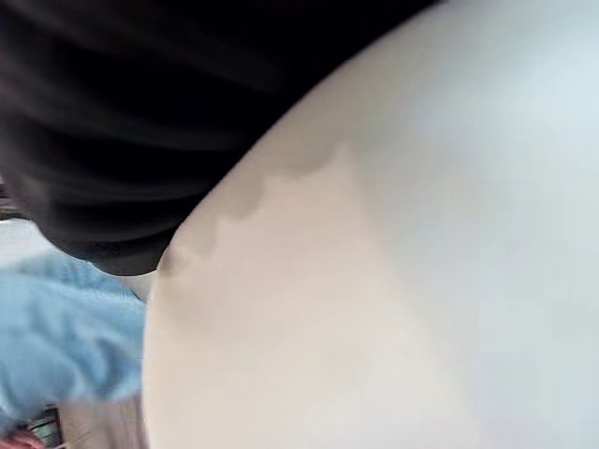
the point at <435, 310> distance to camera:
52 mm
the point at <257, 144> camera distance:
58 mm
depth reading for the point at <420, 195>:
52 mm
